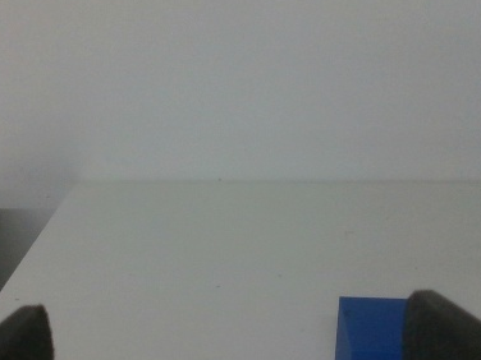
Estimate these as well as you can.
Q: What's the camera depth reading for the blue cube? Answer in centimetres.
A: 33.4
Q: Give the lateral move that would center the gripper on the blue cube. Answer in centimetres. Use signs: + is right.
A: 8.7
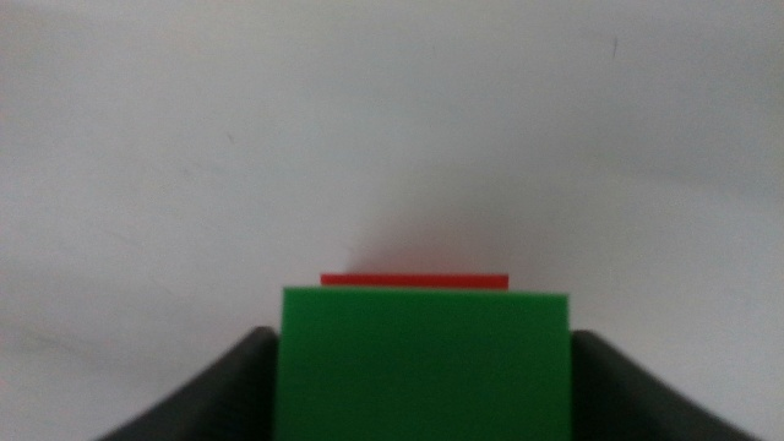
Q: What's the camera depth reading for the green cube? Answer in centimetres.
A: 9.9
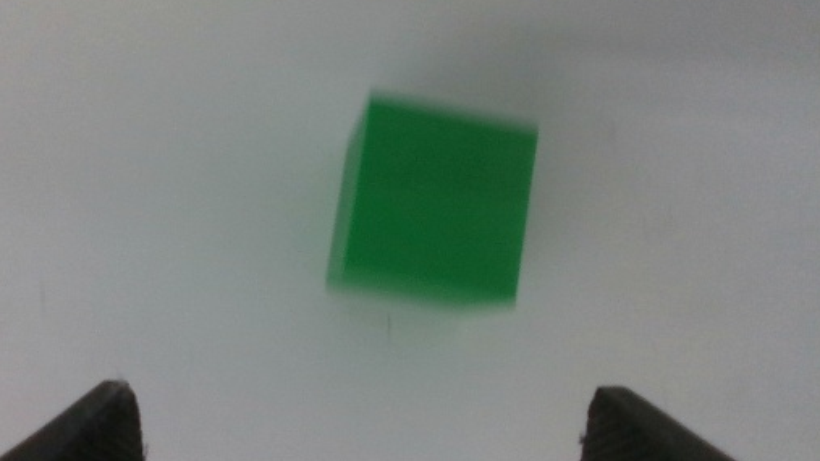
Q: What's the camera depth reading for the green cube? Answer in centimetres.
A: 20.3
